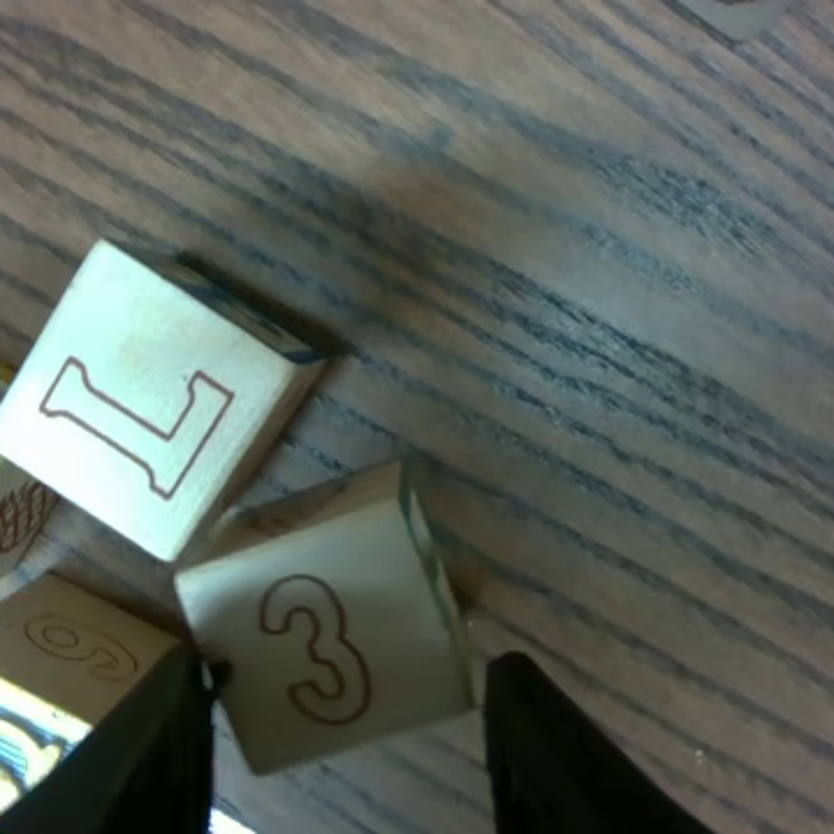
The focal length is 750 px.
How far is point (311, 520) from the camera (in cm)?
9.4
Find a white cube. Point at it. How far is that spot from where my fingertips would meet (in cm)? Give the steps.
Where the fingertips would meet: at (367, 689), depth: about 9.5 cm
White cube: at (316, 598), depth: about 9.2 cm
Forward = object depth - fingertip depth = 9.2 - 9.5 = -0.3 cm
Right of the fingertips: about -0.6 cm
Down from the fingertips: about -1.2 cm
Distance = sqrt(forward^2 + right^2 + down^2) = sqrt((-0.3)^2 + (-0.6)^2 + (-1.2)^2) = 1.4 cm
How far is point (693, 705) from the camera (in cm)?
12.2
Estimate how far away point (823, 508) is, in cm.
11.7
